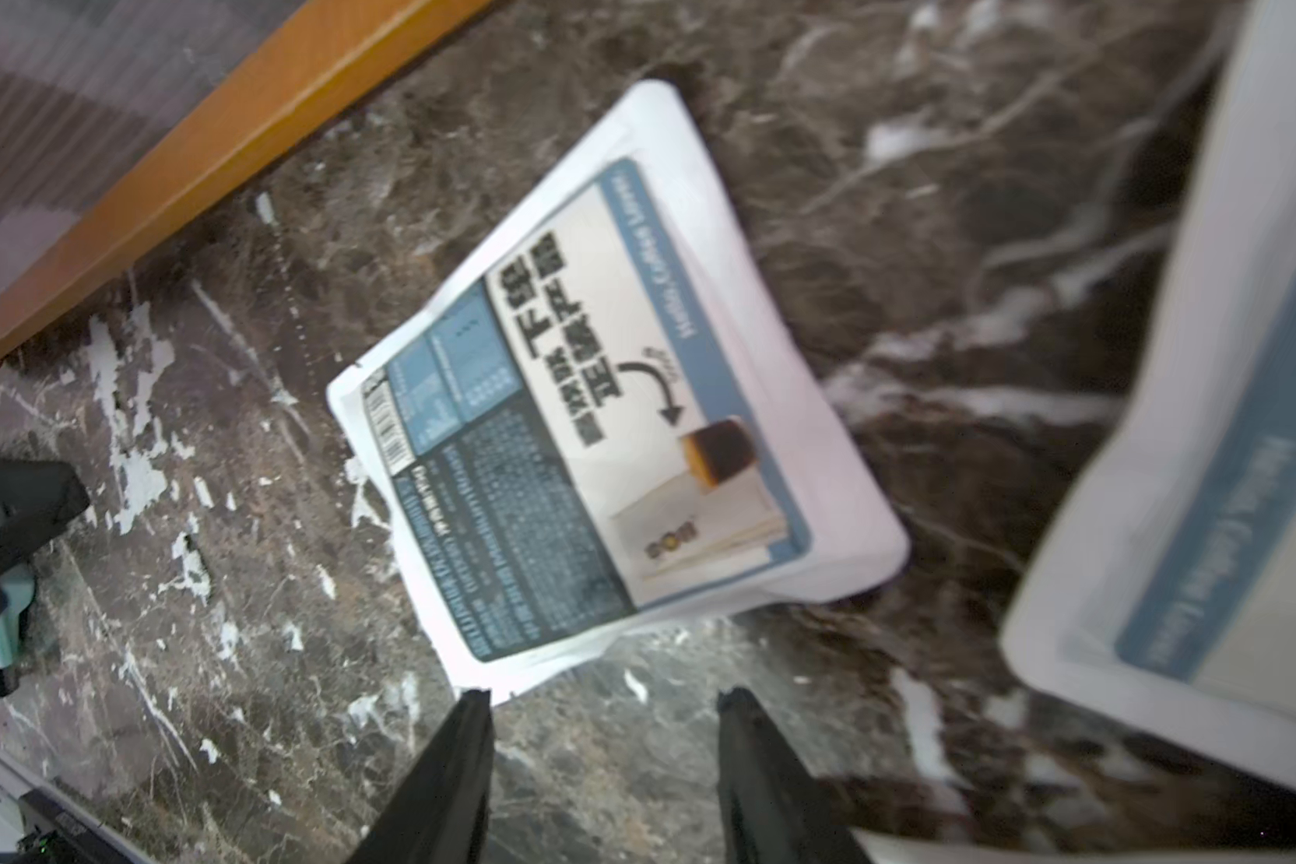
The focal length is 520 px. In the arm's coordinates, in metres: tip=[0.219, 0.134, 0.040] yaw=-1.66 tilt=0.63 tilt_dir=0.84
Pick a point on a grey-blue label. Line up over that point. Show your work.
Grey-blue label: pixel (1195, 590)
Where the gripper would land: (672, 641)
Offset right in the image ≈ 0.082 m
Offset up in the image ≈ 0.031 m
Image right, in the arm's axes = (cos(yaw), sin(yaw)) = (cos(-1.66), sin(-1.66)) = (-0.089, -0.996)
Image up, in the arm's axes = (-sin(yaw), cos(yaw)) = (0.996, -0.089)
Move = offset right × image right + offset up × image up = 0.082 × (-0.089, -0.996) + 0.031 × (0.996, -0.089) = (0.024, -0.084) m
Goal = tip + move = (0.219, 0.134) + (0.024, -0.084) = (0.243, 0.050) m
Distance to move = √(0.024² + (-0.084)²) = 0.087 m
Lined up before moving (within 0.02 m)? 0.087 ≥ 0.02, so no
